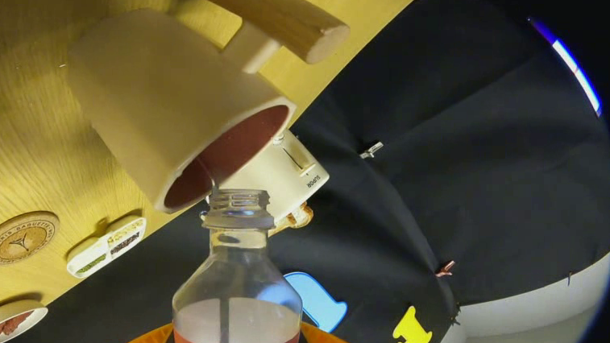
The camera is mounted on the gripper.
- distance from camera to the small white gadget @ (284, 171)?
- around 42.2 cm
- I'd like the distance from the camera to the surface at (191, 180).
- around 12.7 cm
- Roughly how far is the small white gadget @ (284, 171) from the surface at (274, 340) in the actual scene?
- around 34.7 cm
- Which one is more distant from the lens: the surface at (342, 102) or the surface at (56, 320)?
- the surface at (342, 102)
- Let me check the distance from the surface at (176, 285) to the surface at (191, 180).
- around 58.8 cm
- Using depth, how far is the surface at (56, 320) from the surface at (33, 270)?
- around 40.7 cm
